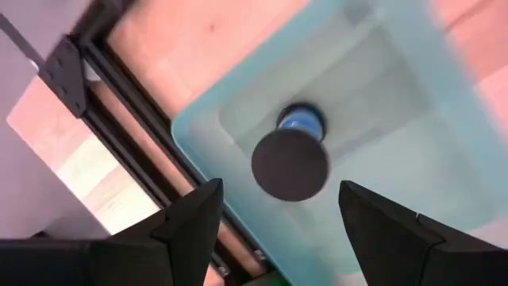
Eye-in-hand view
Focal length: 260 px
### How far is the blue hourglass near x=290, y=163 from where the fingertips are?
4 centimeters

